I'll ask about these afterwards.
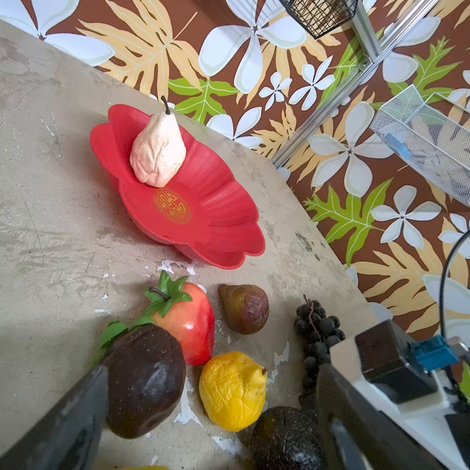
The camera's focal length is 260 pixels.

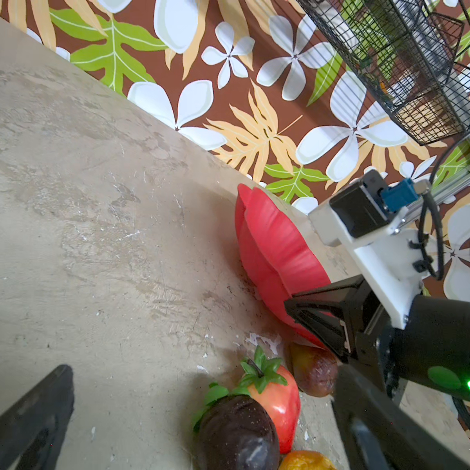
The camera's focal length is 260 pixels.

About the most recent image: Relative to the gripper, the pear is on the right.
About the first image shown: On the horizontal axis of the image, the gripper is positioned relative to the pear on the right.
